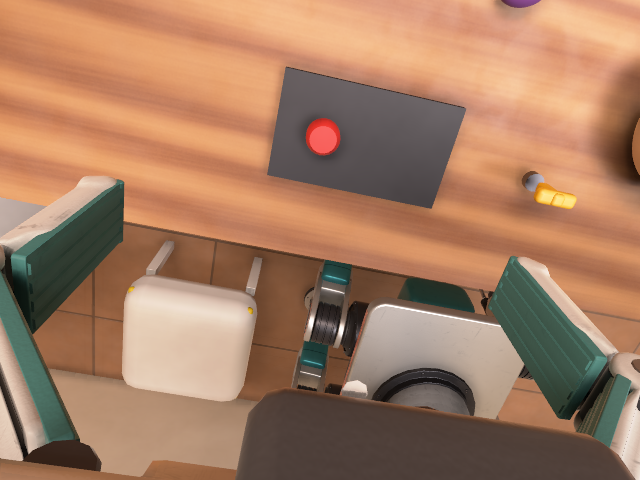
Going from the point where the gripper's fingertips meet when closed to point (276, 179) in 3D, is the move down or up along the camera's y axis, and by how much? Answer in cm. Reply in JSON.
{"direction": "up", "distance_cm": 5.7}

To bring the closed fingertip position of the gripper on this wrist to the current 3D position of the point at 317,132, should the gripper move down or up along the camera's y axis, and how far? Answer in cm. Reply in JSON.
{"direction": "up", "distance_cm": 8.8}

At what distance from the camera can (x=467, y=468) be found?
1.28 inches

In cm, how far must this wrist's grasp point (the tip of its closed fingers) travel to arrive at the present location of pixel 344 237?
25.9

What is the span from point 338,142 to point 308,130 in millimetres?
26

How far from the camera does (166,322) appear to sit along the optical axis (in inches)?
42.23

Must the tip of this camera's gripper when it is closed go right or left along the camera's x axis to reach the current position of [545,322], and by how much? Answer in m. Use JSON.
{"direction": "right", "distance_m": 0.073}

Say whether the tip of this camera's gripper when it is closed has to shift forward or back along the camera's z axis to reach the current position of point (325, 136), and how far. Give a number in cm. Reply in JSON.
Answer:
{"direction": "forward", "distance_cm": 18.7}

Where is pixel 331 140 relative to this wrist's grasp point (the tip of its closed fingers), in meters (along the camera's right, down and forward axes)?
(0.010, -0.082, 0.189)

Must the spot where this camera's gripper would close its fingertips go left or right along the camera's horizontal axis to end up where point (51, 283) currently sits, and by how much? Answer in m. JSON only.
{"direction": "left", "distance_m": 0.072}

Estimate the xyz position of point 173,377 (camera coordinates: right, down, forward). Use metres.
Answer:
(-0.370, 0.348, 1.147)

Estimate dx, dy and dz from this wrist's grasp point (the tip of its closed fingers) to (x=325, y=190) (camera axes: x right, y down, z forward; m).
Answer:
(0.005, -0.047, 0.237)

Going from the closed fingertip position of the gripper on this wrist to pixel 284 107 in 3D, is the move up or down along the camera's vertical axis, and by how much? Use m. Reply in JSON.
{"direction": "up", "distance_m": 0.110}

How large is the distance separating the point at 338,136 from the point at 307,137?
0.025 meters

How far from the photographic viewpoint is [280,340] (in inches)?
58.37

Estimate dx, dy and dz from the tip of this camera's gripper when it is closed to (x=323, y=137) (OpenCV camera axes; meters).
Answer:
(0.003, -0.084, 0.188)

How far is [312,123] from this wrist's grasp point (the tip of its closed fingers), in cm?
21.5

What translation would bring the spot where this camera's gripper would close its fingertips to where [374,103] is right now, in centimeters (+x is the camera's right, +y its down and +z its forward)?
(4.5, -11.3, 19.6)

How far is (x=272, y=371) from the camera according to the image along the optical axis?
1.540 meters

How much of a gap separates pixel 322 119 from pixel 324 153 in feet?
0.089
